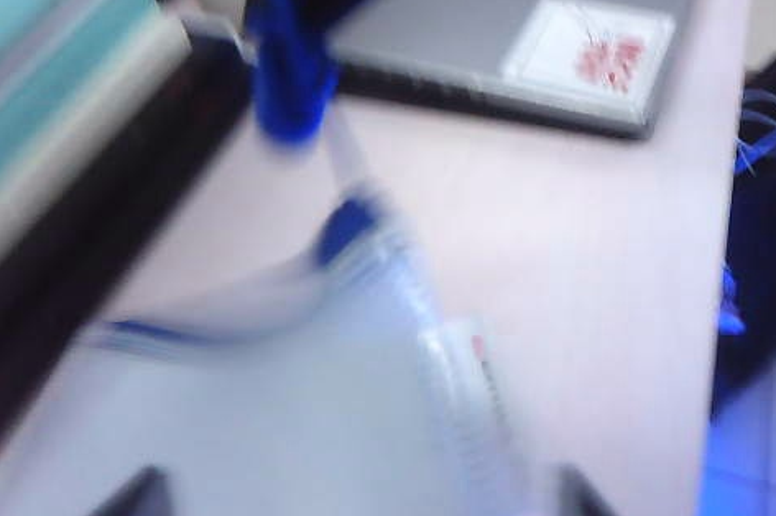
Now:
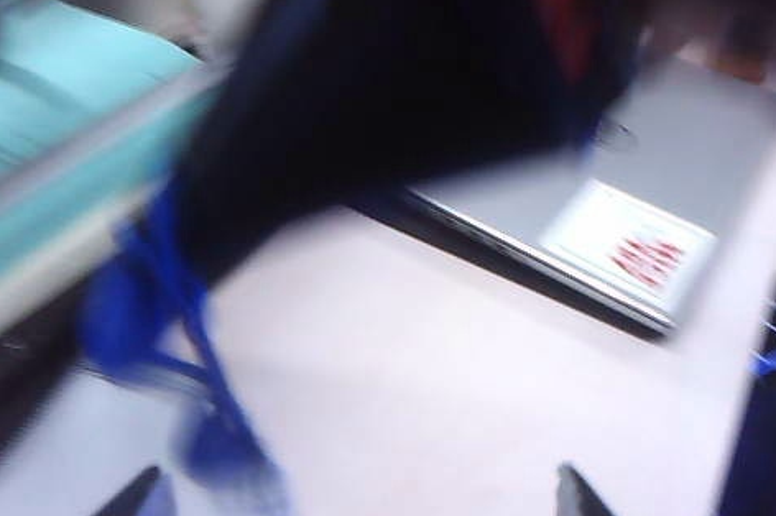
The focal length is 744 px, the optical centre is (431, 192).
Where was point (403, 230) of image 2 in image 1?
[357, 98]
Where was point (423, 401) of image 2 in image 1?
[413, 257]
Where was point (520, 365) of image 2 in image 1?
[503, 200]
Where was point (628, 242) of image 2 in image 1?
[589, 52]
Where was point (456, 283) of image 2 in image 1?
[422, 137]
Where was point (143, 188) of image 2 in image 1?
[69, 114]
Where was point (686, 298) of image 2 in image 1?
[656, 89]
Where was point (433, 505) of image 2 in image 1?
[443, 350]
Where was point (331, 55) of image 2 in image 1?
moved
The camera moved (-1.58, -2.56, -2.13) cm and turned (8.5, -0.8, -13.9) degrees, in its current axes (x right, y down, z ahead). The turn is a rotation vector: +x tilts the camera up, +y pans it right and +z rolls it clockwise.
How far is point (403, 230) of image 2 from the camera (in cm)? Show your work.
Same point in image 1: (357, 98)
Lens distortion: small
Corrected for the turn = (357, 98) rotated by (-8.5, 0.8, 13.9) degrees = (379, 194)
Parallax in y = 194 - 230 = -36 px
Pixels from centre = 194 - 192 = 2 px
Depth = (focal length * move down - pixels from centre * move ahead) / parallax = (744 * (-2.56) - 2 * (-2.13)) / (-36) = (-1904.64 - (-4.26)) / (-36) = -1900.38 / (-36) = 52.8 cm
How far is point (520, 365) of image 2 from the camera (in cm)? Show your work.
Same point in image 1: (503, 200)
Lens distortion: small
Corrected for the turn = (503, 200) rotated by (-8.5, 0.8, 13.9) degrees = (497, 329)
Parallax in y = 329 - 365 = -36 px
Pixels from centre = 329 - 192 = 137 px
Depth = (focal length * move down - pixels from centre * move ahead) / parallax = (744 * (-2.56) - 137 * (-2.13)) / (-36) = (-1904.64 - (-291.81)) / (-36) = -1612.83 / (-36) = 44.8 cm
